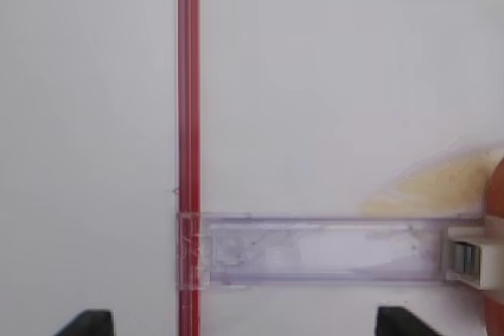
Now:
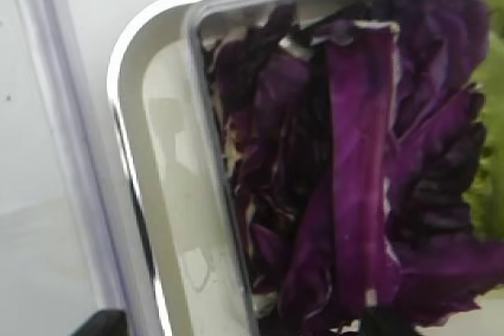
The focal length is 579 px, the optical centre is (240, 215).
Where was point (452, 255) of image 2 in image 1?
out of view
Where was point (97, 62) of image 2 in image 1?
out of view
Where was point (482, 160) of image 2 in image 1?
out of view
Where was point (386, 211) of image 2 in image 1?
out of view
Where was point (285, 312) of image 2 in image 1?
out of view
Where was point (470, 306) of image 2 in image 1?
out of view
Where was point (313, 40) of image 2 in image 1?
out of view
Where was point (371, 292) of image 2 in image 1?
out of view
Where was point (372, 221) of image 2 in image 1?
out of view
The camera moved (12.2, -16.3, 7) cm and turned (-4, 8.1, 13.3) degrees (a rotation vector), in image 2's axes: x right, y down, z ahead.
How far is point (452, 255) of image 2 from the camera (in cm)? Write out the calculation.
Match in image 1: out of view, so can't triangulate
Estimated depth ~ 20.4 cm
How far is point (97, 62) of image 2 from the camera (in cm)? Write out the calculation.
Match in image 1: out of view, so can't triangulate
Estimated depth ~ 20.5 cm
